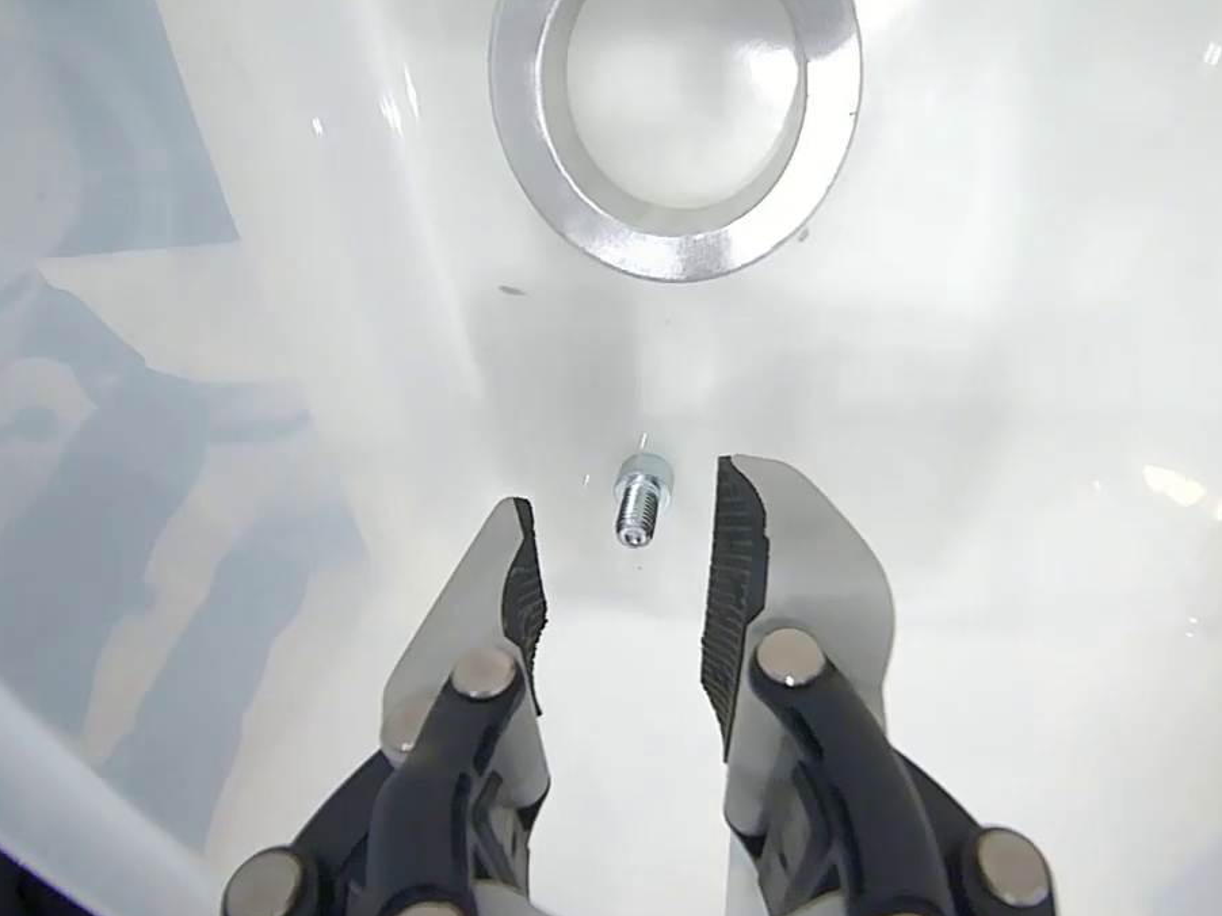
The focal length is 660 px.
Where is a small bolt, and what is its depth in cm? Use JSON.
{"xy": [640, 499], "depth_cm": 13.9}
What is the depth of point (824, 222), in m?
0.108
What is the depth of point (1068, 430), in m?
0.127
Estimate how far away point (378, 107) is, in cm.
10.4
